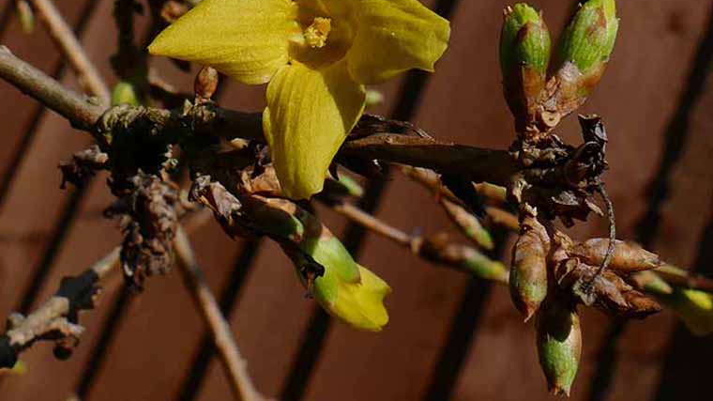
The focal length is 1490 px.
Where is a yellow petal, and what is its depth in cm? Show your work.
Pixel: (235, 28)
Opposite edges: (149, 51), (295, 13)
Apparent size = sqrt((295 - 149)**2 + (51 - 13)**2) = 151 px
Real size ~ 1.3 cm
Depth = focal length * real size / apparent size = 1490 * 1.3 / 151 = 12.8 cm
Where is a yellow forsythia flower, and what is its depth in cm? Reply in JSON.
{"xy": [310, 34], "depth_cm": 13.4}
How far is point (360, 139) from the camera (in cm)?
11.4
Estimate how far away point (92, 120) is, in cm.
12.5
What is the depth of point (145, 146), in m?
0.124
